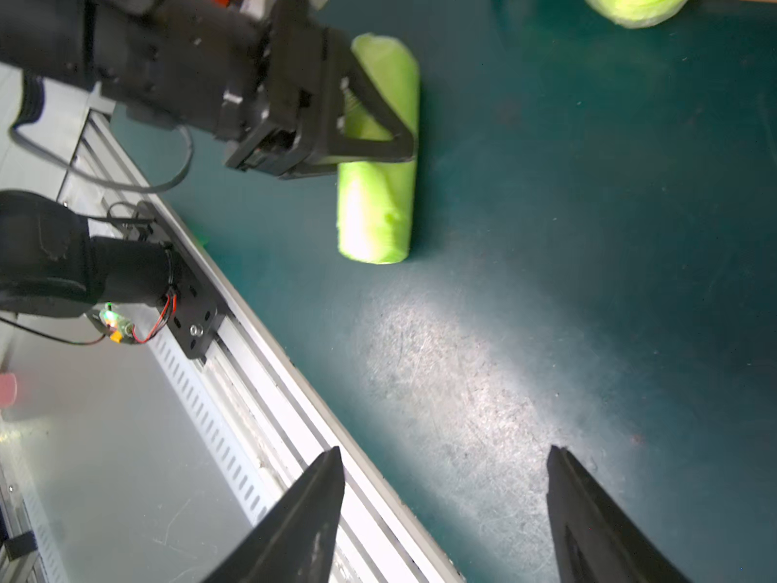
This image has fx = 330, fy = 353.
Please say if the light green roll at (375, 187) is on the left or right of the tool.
Should be left.
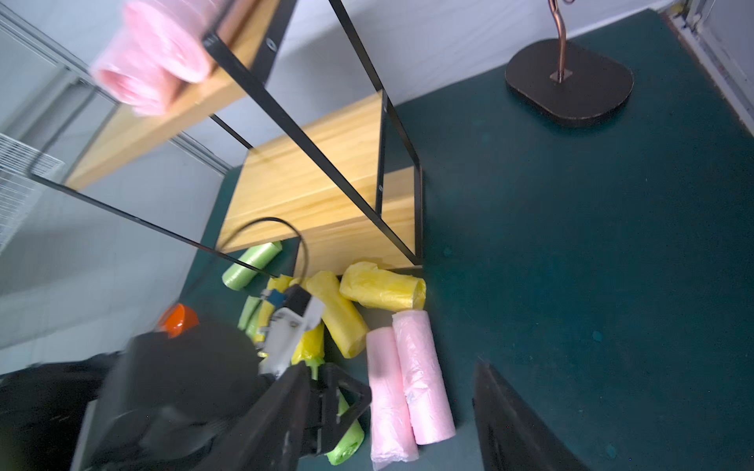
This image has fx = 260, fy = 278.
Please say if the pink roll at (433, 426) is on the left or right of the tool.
Should be right.
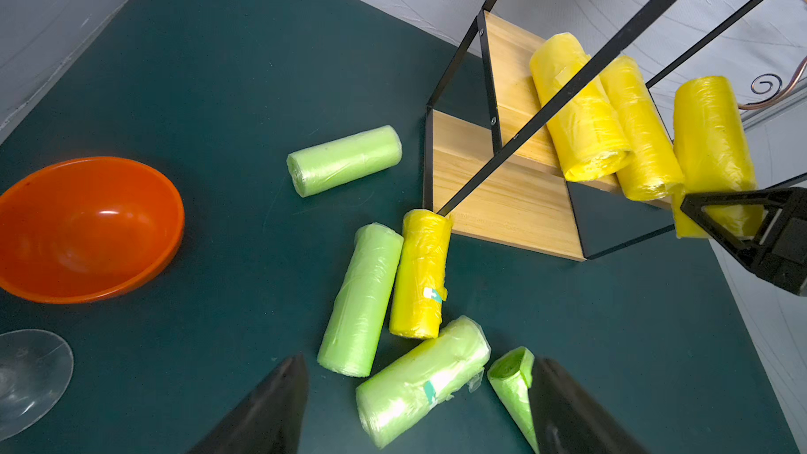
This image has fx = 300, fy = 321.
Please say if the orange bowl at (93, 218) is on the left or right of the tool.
Should be left.
